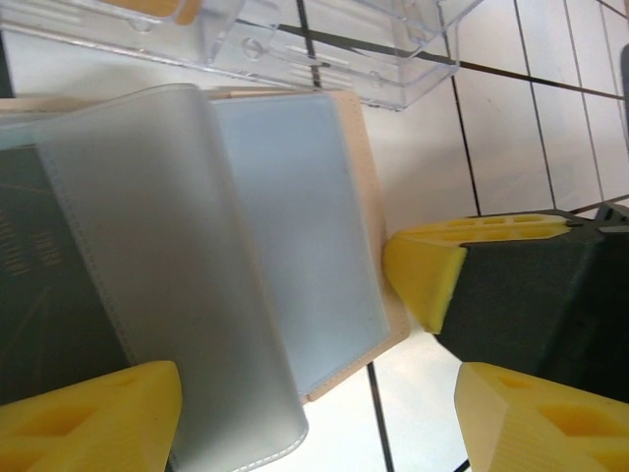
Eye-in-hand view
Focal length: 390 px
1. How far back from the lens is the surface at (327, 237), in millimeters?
About 139 millimeters.
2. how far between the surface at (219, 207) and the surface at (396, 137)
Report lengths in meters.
About 0.108 meters.
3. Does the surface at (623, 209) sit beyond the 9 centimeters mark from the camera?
Yes.
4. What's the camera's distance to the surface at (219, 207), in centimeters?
About 10.0 centimeters.
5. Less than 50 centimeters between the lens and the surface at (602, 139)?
Yes.
